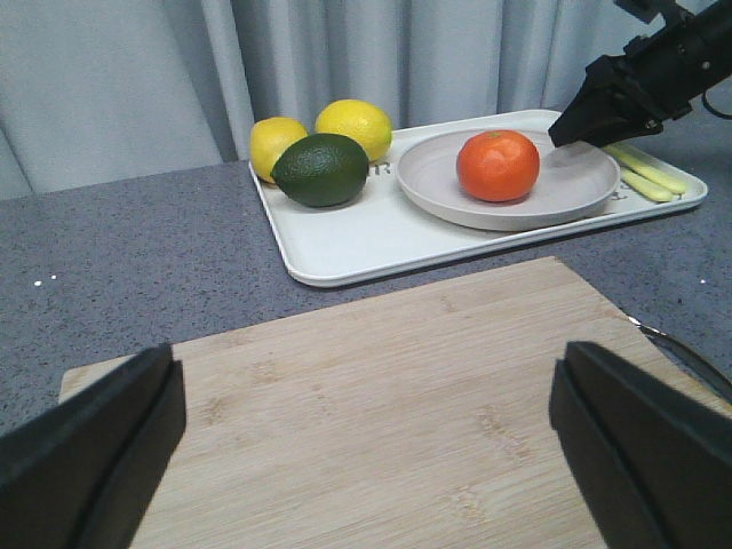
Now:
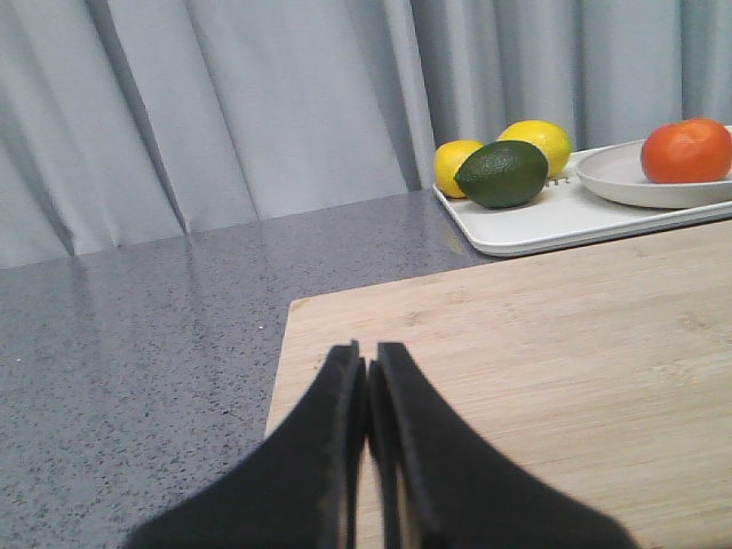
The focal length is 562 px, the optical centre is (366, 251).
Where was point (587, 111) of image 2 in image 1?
[412, 81]
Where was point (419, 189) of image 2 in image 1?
[234, 160]
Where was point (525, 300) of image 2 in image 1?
[336, 379]
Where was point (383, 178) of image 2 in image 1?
[192, 148]
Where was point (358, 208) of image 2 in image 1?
[161, 185]
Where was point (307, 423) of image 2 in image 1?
on the gripper
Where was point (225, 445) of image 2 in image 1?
out of view
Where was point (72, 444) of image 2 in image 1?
out of view
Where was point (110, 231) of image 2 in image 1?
out of view
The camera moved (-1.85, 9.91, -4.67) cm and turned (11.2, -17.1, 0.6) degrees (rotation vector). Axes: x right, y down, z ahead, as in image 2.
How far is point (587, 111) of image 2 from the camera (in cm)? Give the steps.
Match in image 1: (412, 81)
Lens distortion: small
With the camera's turn undone = (412, 81) rotated by (-11.2, 17.1, -0.6) degrees = (584, 187)
Parallax in y = 187 − 111 = 76 px
Pixels from centre = 187 − 251 = -64 px
Depth = (focal length × move down − pixels from centre × move ahead) ÷ parallax = (562 × 9.91 − (-64) × (-4.67)) ÷ 76 = (5569.42 − 298.88) ÷ 76 = 5270.54 ÷ 76 = 69.3 cm
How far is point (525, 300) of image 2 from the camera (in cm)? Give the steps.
Match in image 1: (336, 379)
Lens distortion: small
With the camera's turn undone = (336, 379) rotated by (-11.2, 17.1, -0.6) degrees = (513, 508)
Parallax in y = 508 − 300 = 208 px
Pixels from centre = 508 − 251 = 257 px
Depth = (focal length × move down − pixels from centre × move ahead) ÷ parallax = (562 × 9.91 − 257 × (-4.67)) ÷ 208 = (5569.42 − (-1200.19)) ÷ 208 = 6769.61 ÷ 208 = 32.5 cm
